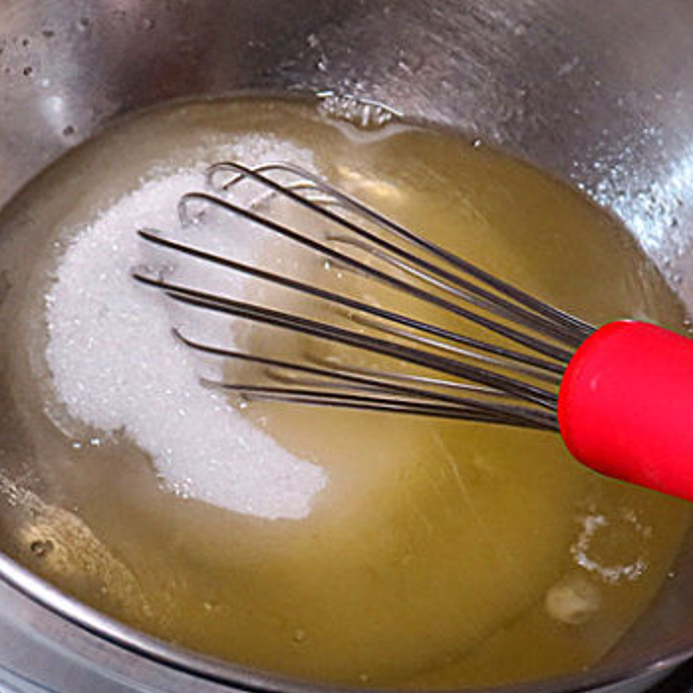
Say the depth of the spot at pixel (122, 277). Measure in cm.
=> Its depth is about 65.8 cm.
From the whisk wire seen at (372, 326), how far is the spot at pixel (159, 580), in cm?
=> Just about 8.5 cm.
How far does the camera sit from the spot at pixel (106, 574), in cm?
=> The camera is 61.2 cm from the spot at pixel (106, 574).
For this image, determine the depth of the white granulated sugar seen at (153, 366). Measure in cm.
=> The depth is 64.1 cm.
How far apart, point to point, are the pale yellow liquid seen at (392, 493) and the white granulated sugar seen at (153, 366), in cm?
=> They're about 7.3 cm apart.
Estimate how far from the lens the pale yellow liquid seen at (392, 493) is. Measure in cm.
=> 62.9 cm or so.
Distance from camera: which is greater, the whisk wire seen at (372, 326) or the metal whisk seen at (642, 402)?
=> The whisk wire is the farther one.
